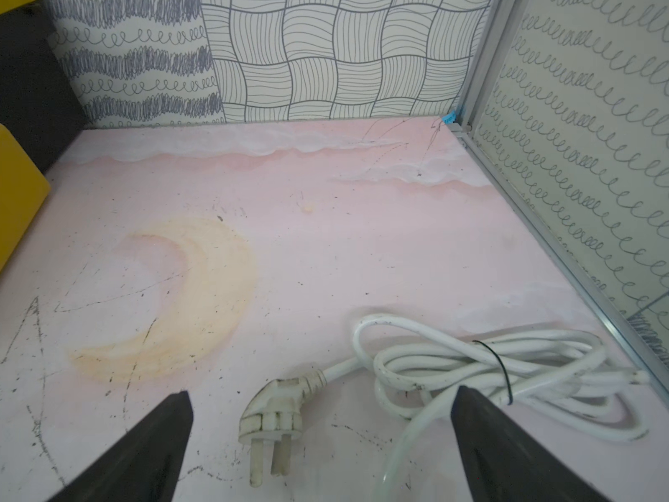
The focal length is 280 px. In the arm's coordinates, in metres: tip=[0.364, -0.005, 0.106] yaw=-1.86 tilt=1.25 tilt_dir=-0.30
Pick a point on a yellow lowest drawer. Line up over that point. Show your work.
Yellow lowest drawer: at (3, 201)
Spot straight below the gripper: (316, 463)
Gap right in the picture ≈ -0.274 m
Gap up in the picture ≈ 0.165 m
Picture right, in the arm's axes = (cos(yaw), sin(yaw)) = (cos(-1.86), sin(-1.86)) = (-0.285, -0.958)
Picture up, in the arm's axes = (-sin(yaw), cos(yaw)) = (0.958, -0.285)
Move = gap right × picture right + gap up × picture up = -0.274 × (-0.285, -0.958) + 0.165 × (0.958, -0.285) = (0.236, 0.215) m
New position = tip + move = (0.364, -0.005) + (0.236, 0.215) = (0.600, 0.210) m
Length of the move = √(0.236² + 0.215²) = 0.319 m
Lined up already (within 0.02 m)? 0.319 ≥ 0.02, so no
